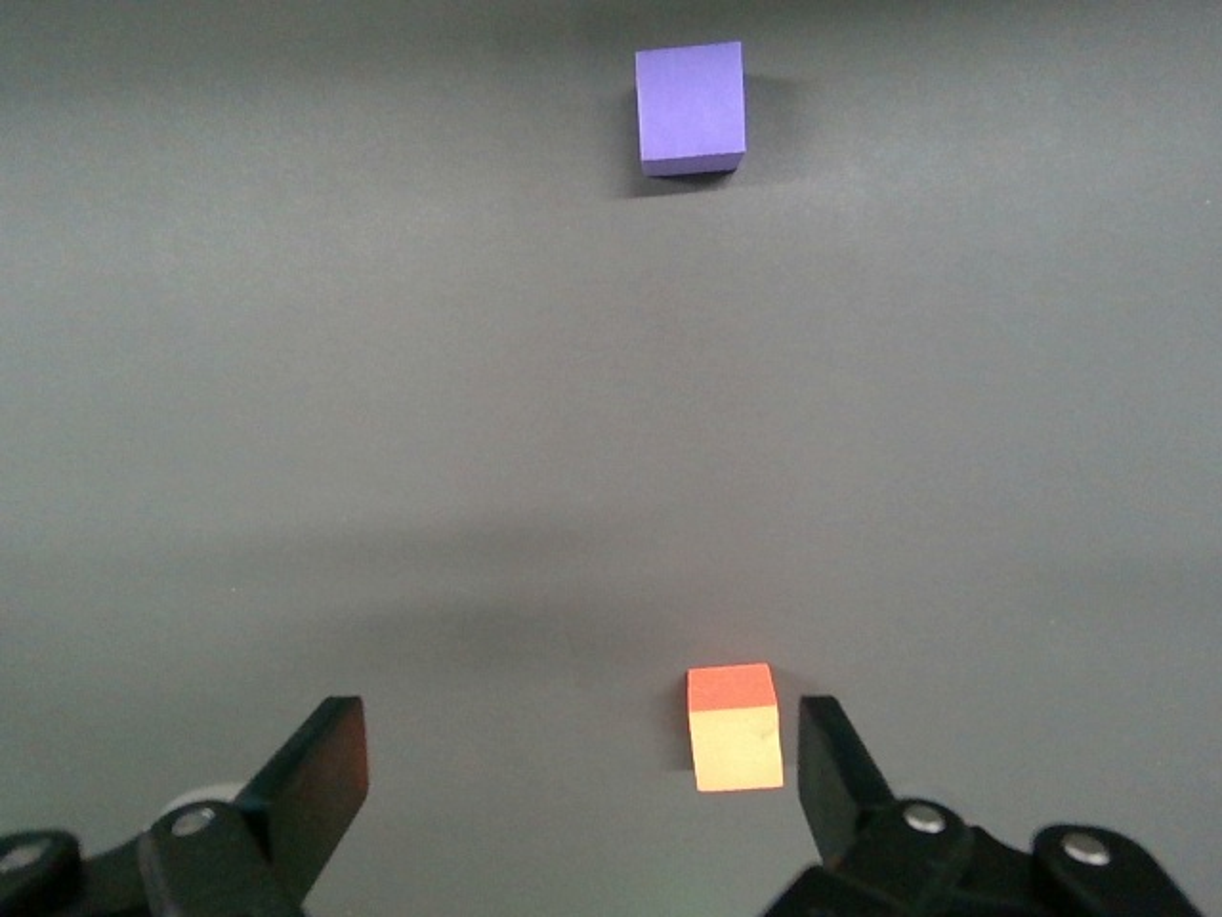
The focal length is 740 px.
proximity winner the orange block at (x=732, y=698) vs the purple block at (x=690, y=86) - The purple block.
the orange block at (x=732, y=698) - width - 6.1 centimeters.
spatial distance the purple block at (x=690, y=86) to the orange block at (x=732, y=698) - 39.6 centimeters.
